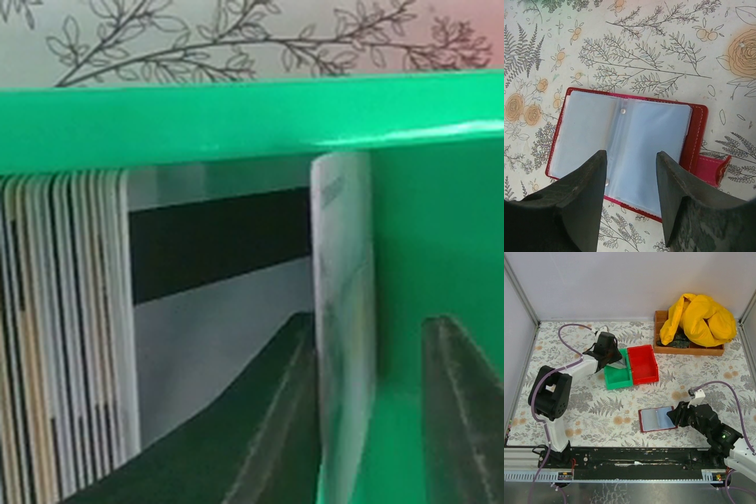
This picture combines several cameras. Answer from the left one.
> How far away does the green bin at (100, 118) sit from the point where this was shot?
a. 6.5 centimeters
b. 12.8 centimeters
b.
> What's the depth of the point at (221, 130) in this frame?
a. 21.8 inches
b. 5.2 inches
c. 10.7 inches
b.
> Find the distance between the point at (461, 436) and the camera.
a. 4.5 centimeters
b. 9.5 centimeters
b.
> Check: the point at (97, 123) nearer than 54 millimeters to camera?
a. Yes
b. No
b.
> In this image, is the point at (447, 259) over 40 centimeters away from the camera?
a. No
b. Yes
a.
